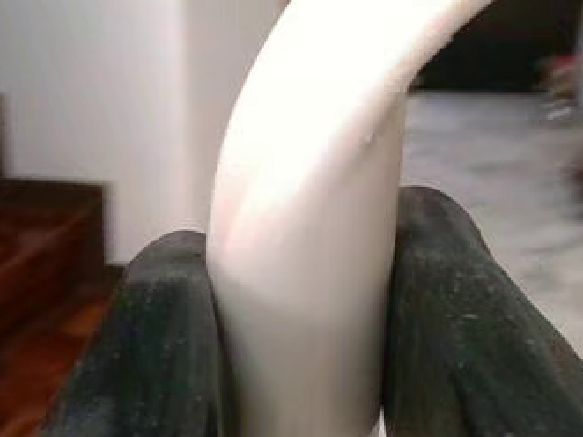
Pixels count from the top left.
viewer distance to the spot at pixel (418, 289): 0.07 m
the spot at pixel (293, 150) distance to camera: 0.07 m
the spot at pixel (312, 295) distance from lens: 0.07 m
